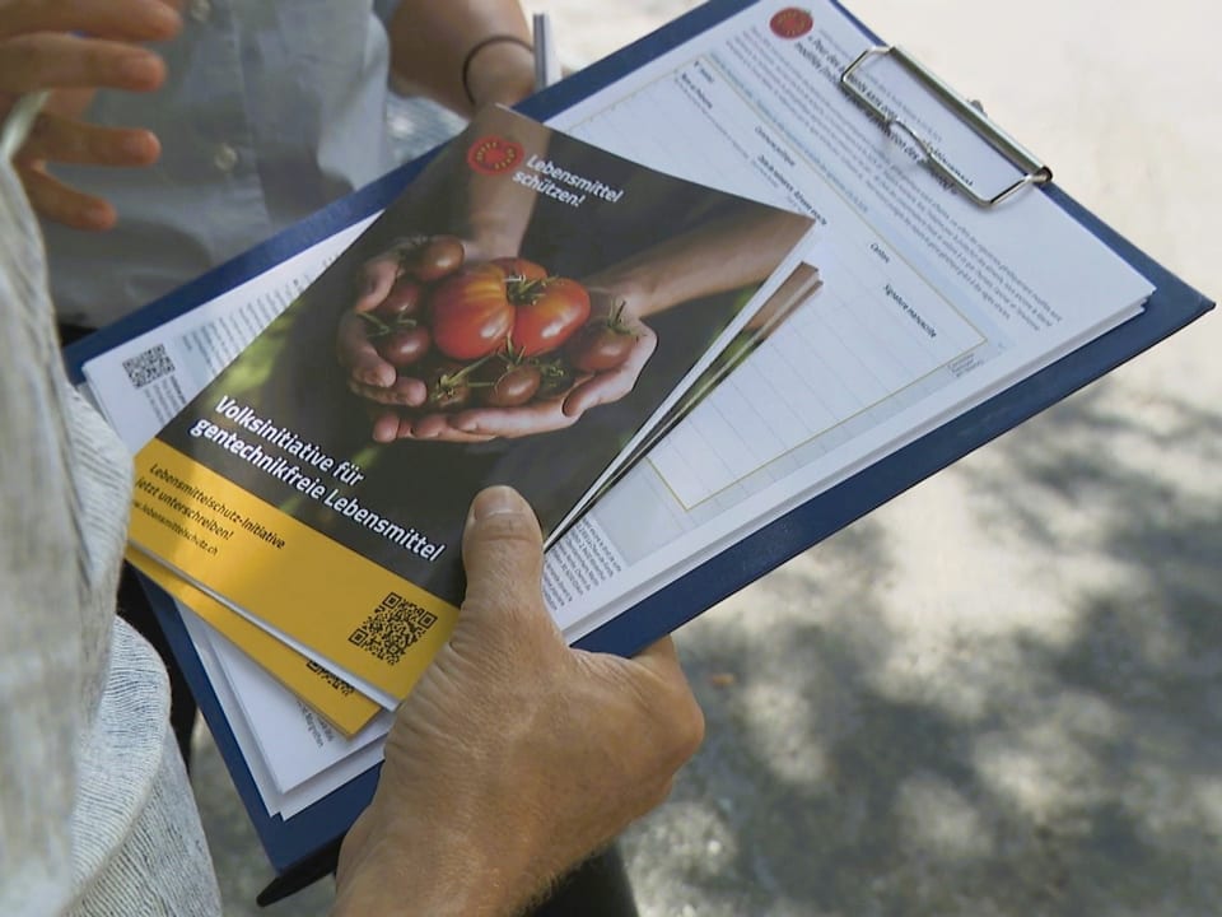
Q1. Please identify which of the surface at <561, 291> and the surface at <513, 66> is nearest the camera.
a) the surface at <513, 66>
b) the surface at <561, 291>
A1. b

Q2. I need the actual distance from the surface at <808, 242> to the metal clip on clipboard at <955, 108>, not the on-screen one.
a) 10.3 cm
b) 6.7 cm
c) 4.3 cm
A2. a

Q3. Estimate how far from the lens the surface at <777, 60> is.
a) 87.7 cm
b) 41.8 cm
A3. a

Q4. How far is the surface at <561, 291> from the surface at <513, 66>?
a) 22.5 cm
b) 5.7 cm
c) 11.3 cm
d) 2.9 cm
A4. a

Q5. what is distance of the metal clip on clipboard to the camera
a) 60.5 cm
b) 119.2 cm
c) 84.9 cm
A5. c

